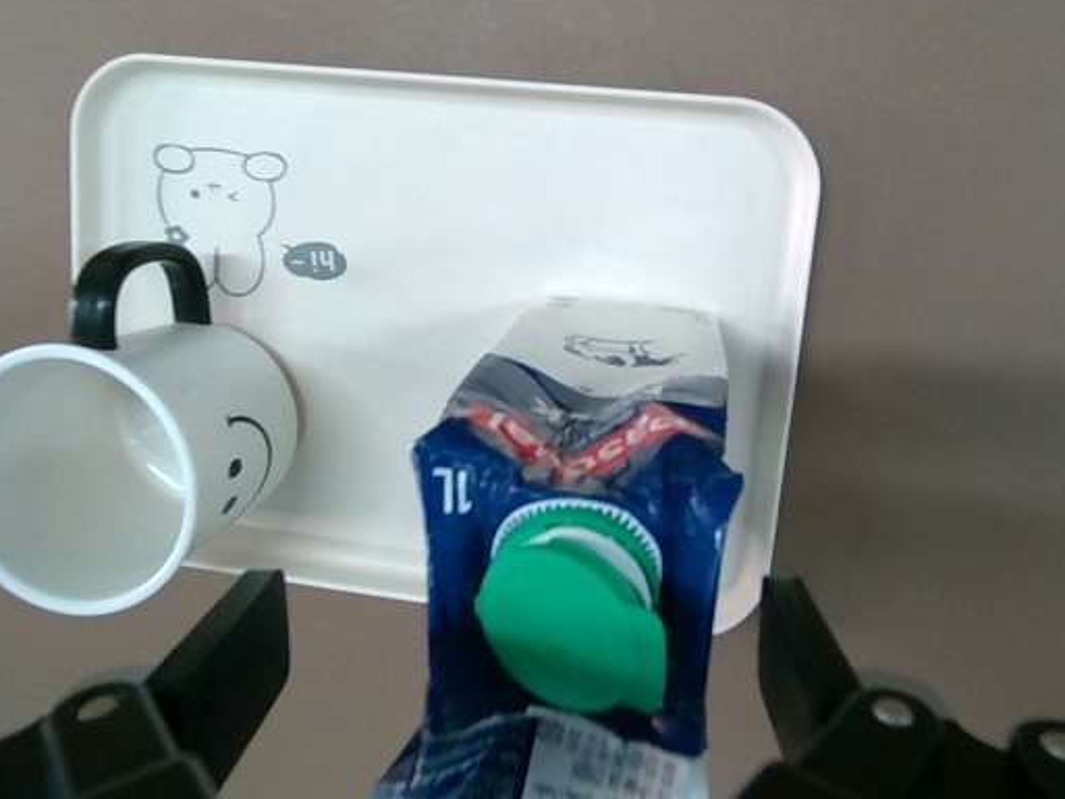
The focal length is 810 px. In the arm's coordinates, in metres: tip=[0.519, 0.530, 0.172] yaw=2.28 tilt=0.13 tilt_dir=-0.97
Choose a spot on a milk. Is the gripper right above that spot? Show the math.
Milk: pixel (580, 530)
Going straight down, the gripper lands at: (531, 596)
Offset right in the picture ≈ 0.012 m
Offset up in the picture ≈ 0.022 m
Picture right, in the arm's axes = (cos(yaw), sin(yaw)) = (cos(2.28), sin(2.28)) = (-0.651, 0.759)
Picture up, in the arm's axes = (-sin(yaw), cos(yaw)) = (-0.759, -0.651)
Move = offset right × picture right + offset up × picture up = 0.012 × (-0.651, 0.759) + 0.022 × (-0.759, -0.651) = (-0.025, -0.005) m
Goal = tip + move = (0.519, 0.530) + (-0.025, -0.005) = (0.494, 0.525) m
Length of the move = √((-0.025)² + (-0.005)²) = 0.025 m
Lined up (within 0.02 m)? 0.025 ≥ 0.02, so no
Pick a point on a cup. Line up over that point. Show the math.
Cup: pixel (125, 467)
Going straight down, the gripper lands at: (531, 596)
Offset right in the picture ≈ -0.208 m
Offset up in the picture ≈ -0.027 m, after correcting for the viewing angle (in raw pixels, the point is above the landing spot)
Picture right, in the arm's axes = (cos(yaw), sin(yaw)) = (cos(2.28), sin(2.28)) = (-0.651, 0.759)
Picture up, in the arm's axes = (-sin(yaw), cos(yaw)) = (-0.759, -0.651)
Move = offset right × picture right + offset up × picture up = -0.208 × (-0.651, 0.759) + (-0.027) × (-0.759, -0.651) = (0.156, -0.140) m
Goal = tip + move = (0.519, 0.530) + (0.156, -0.140) = (0.675, 0.390) m
Length of the move = √(0.156² + (-0.140)²) = 0.210 m
Lined up before moving (within 0.02 m)? 0.210 ≥ 0.02, so no
